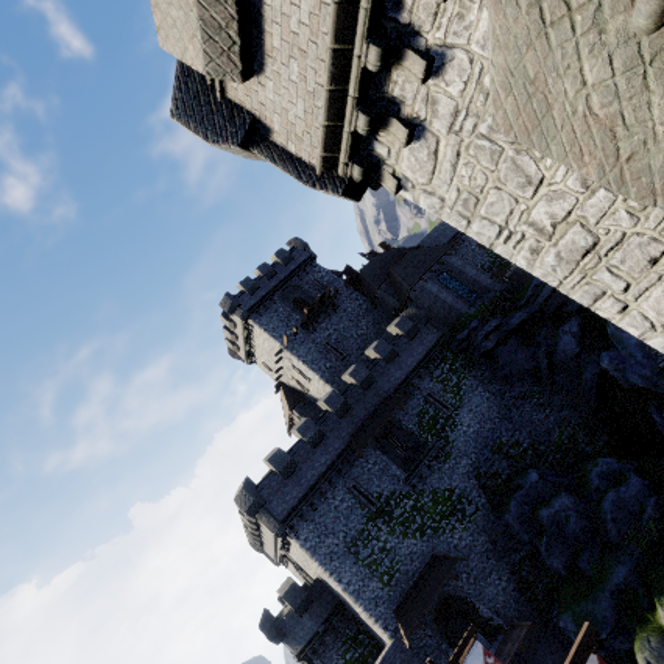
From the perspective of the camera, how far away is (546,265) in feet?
23.5

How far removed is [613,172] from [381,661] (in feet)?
113

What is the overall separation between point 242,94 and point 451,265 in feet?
132

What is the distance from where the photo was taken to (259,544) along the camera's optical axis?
47.2m

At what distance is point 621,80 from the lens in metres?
3.13

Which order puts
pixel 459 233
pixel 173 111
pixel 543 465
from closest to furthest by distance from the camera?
pixel 173 111
pixel 543 465
pixel 459 233

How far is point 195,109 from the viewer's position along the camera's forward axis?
8.79 metres

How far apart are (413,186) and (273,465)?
99.9 feet

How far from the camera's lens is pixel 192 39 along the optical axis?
7231 mm

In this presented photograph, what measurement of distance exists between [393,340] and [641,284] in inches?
1395

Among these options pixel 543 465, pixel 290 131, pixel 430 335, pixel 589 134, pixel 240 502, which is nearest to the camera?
pixel 589 134

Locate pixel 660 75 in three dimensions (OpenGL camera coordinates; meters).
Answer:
(1.88, 1.50, -2.99)

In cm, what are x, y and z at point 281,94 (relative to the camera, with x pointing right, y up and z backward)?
(-82, 378, -759)

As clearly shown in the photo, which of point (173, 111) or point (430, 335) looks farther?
point (430, 335)

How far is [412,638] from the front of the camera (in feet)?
106

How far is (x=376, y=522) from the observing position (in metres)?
35.3

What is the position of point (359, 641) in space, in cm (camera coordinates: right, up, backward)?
(160, -2087, -3620)

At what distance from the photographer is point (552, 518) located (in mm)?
32980

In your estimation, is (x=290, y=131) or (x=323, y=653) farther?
(x=323, y=653)

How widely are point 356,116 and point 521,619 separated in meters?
35.2

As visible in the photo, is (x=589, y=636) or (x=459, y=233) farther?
(x=459, y=233)

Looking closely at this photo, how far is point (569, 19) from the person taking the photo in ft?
10.0

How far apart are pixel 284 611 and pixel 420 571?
33.9 ft
